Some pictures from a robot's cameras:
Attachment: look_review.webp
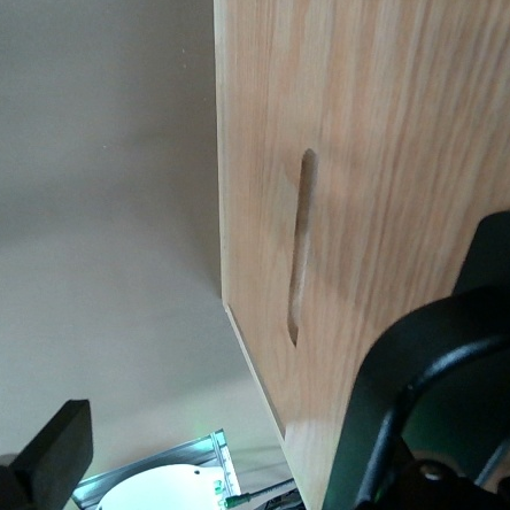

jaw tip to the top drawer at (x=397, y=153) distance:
0.10 m.
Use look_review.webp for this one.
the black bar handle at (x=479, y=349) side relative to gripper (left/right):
Right.
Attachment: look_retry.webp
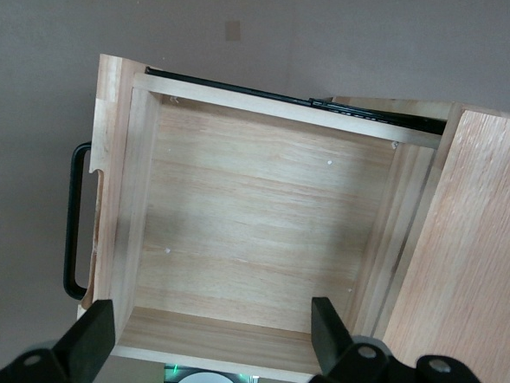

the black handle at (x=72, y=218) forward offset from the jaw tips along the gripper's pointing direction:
0.16 m.
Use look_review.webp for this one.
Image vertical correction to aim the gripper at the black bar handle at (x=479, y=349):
Up.
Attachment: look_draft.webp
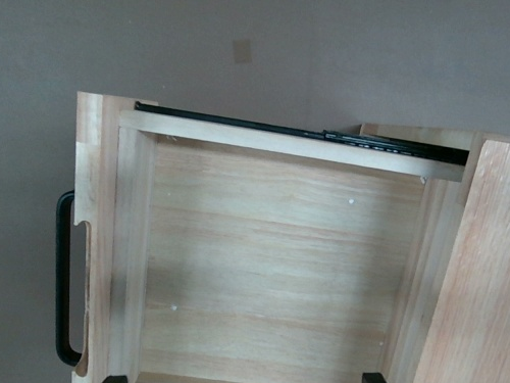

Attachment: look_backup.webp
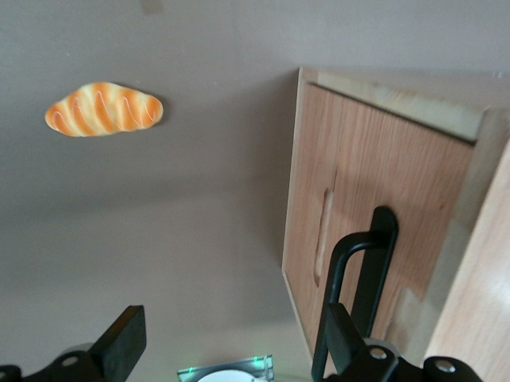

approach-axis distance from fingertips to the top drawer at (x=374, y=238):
0.05 m.
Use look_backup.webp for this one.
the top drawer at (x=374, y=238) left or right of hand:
Right.
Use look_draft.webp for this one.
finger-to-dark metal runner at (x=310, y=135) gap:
0.22 m.
